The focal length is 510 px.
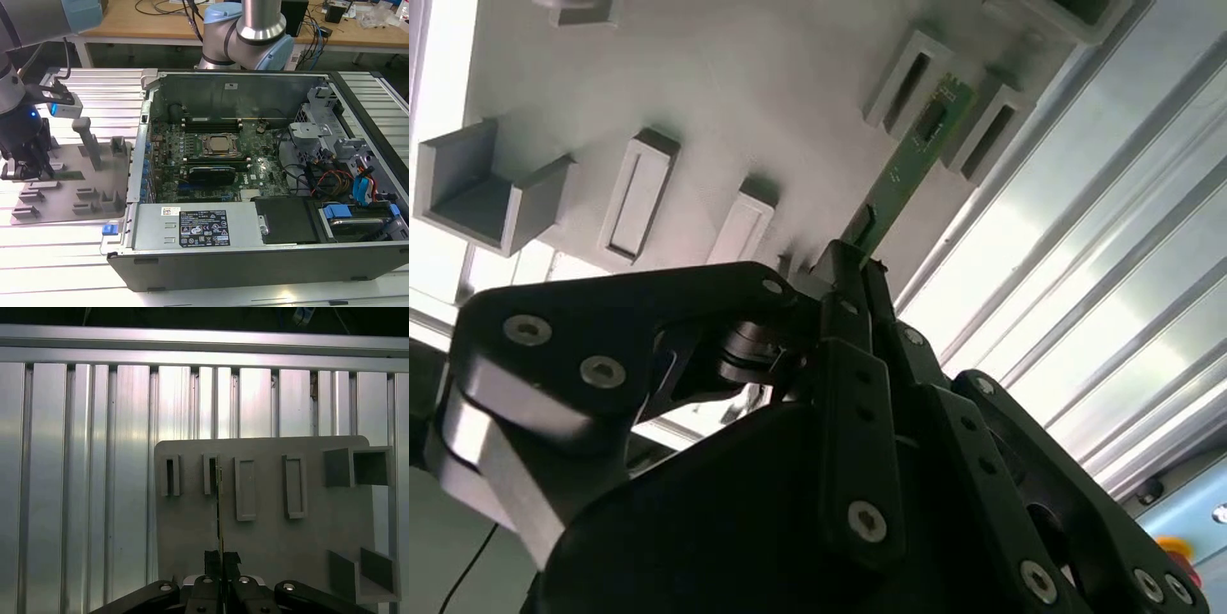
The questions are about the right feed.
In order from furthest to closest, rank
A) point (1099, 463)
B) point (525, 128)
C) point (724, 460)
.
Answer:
point (1099, 463)
point (525, 128)
point (724, 460)

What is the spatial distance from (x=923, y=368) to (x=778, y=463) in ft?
0.173

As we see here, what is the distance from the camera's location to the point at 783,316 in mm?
116

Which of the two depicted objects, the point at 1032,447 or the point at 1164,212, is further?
the point at 1164,212

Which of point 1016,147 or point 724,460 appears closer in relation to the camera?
point 724,460

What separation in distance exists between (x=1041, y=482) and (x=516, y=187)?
19.5 centimetres

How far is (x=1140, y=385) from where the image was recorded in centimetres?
27.7

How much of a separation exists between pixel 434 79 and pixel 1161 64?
0.971 feet

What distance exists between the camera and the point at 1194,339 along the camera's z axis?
25.9 cm

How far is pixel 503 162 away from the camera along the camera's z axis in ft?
0.724

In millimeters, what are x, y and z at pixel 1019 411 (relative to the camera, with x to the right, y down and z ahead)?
(47, 25, 118)

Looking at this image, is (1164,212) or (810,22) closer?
(810,22)

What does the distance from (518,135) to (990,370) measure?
25.5 centimetres

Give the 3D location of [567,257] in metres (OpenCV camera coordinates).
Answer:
(-0.125, -0.023, 0.253)

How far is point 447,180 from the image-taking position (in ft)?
0.643

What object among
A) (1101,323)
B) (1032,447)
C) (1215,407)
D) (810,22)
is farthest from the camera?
(1215,407)

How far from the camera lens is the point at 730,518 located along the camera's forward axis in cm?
6.6

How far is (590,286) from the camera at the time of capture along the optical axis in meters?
0.089

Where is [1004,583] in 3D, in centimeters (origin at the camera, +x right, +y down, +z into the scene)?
(2.4, 3.6, 6.4)

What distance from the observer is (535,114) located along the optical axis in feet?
0.686

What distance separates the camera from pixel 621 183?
21.2 cm

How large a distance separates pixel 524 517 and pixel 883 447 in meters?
0.052

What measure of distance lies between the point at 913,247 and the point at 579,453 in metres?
0.187
